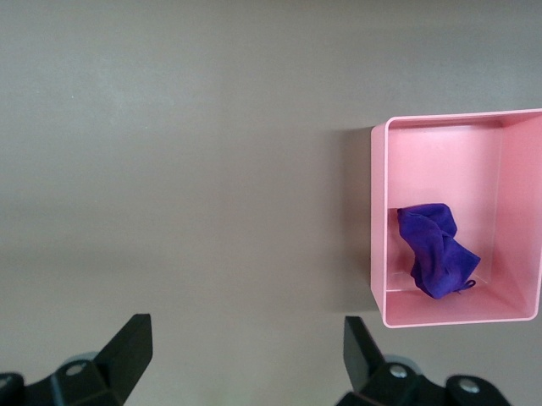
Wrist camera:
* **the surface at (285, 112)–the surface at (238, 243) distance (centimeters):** 24.0
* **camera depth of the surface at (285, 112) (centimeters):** 54.0
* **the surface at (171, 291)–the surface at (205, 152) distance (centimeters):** 26.5
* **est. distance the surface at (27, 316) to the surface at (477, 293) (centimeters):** 83.4
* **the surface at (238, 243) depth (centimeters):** 58.6
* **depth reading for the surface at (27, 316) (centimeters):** 61.6
